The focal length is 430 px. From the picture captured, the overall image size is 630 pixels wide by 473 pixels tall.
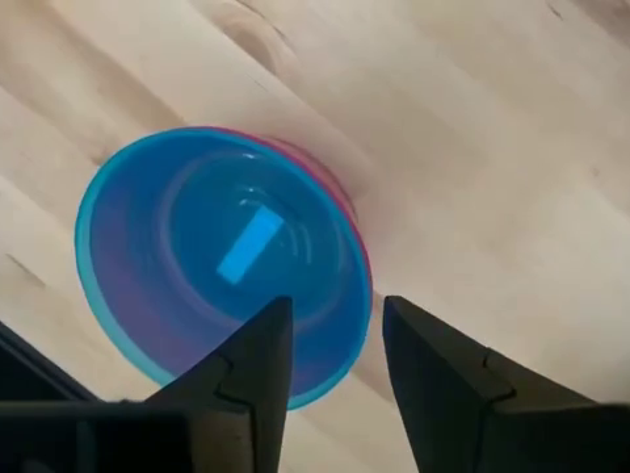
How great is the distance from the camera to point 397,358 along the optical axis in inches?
3.72

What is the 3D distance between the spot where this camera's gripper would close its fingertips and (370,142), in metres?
0.088

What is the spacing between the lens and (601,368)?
18.7 centimetres

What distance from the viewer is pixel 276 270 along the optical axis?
0.197 metres

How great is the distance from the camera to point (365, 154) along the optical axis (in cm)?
17.7

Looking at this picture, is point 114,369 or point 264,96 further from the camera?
point 114,369

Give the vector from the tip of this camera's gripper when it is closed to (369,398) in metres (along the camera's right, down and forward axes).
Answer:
(0.021, 0.065, 0.112)

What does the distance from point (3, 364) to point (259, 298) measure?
0.213 metres

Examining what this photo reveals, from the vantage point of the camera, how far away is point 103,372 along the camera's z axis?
0.261 metres

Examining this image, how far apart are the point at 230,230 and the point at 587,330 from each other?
16.1 cm

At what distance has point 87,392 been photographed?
0.895 feet

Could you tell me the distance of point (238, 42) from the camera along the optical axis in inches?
6.76

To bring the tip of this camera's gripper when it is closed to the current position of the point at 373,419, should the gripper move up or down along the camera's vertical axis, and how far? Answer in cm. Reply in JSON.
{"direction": "down", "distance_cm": 7.8}

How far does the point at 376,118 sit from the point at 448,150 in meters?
0.031

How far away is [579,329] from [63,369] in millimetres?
295

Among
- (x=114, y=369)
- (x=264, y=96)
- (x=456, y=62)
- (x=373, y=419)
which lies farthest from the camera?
(x=114, y=369)

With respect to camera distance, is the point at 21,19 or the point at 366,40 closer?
the point at 366,40

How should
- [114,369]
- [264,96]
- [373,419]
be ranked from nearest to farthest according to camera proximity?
[264,96] < [373,419] < [114,369]

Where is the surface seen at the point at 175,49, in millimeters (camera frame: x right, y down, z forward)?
(-59, -79, 179)

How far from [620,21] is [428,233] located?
0.315ft

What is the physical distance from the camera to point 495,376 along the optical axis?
0.217ft

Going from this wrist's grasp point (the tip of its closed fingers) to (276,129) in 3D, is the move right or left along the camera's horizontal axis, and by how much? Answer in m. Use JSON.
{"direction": "left", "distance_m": 0.024}

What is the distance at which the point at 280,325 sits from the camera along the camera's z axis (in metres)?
0.086

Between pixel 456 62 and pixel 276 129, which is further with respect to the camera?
pixel 276 129

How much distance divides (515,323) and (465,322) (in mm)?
21

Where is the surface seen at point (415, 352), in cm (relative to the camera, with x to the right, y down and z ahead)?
(2.0, 2.3, 8.4)

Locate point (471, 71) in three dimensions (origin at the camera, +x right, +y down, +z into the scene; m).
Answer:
(0.057, -0.060, 0.157)
